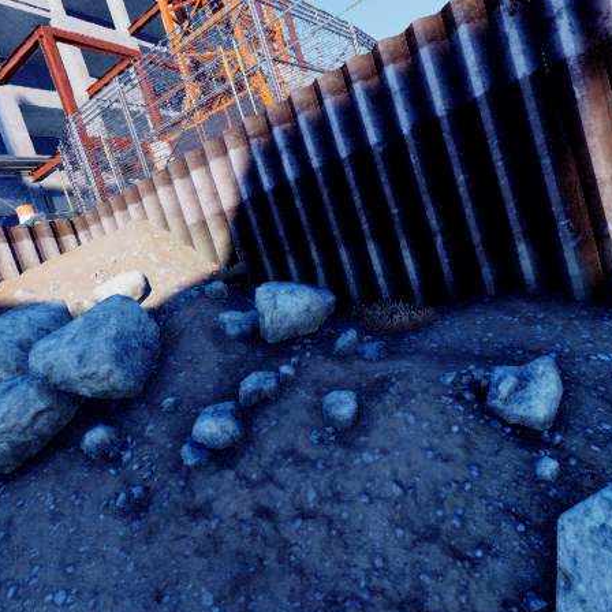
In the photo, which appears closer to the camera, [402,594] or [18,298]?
[402,594]

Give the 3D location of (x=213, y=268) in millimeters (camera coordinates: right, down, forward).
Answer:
(-1789, -737, 8414)

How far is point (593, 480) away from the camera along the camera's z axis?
3.43 metres

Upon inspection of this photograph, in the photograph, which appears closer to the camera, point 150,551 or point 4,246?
point 150,551

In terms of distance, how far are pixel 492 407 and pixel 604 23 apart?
4.44 meters

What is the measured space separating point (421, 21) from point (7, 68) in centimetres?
1798

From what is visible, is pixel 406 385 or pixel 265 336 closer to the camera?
pixel 406 385

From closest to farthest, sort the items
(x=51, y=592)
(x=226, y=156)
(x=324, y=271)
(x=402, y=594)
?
1. (x=402, y=594)
2. (x=51, y=592)
3. (x=324, y=271)
4. (x=226, y=156)

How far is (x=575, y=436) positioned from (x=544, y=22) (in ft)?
15.3

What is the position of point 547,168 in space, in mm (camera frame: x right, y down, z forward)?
(2956, -1692, 5364)

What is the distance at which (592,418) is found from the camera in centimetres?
384

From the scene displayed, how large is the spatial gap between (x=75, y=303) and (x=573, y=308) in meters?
7.55

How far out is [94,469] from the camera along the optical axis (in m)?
4.56

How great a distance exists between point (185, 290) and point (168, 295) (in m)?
0.29

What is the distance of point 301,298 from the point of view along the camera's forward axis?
5.74 meters

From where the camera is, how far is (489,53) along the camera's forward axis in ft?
17.9

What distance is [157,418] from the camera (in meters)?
4.99

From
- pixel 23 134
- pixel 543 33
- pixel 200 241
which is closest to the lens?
pixel 543 33

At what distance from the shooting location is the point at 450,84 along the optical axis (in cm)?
574

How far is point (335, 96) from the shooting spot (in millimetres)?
6480

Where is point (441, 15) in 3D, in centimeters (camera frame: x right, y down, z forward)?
(176, -377, 559)

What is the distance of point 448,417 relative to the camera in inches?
159

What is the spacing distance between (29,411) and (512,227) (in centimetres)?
623
